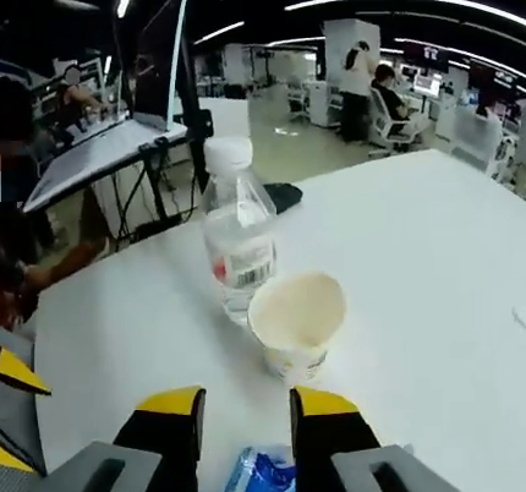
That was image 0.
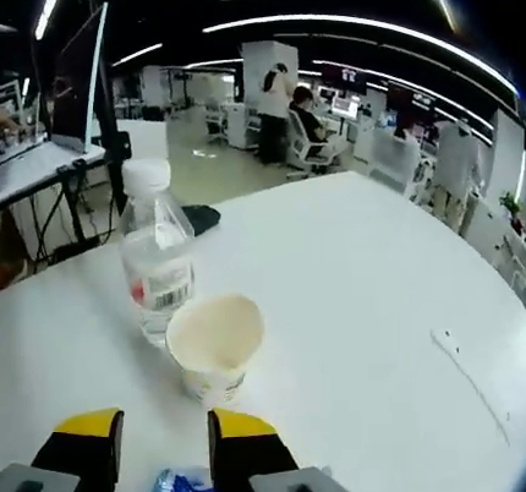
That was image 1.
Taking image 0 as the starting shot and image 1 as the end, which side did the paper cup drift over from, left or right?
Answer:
right
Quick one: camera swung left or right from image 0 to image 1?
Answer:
right
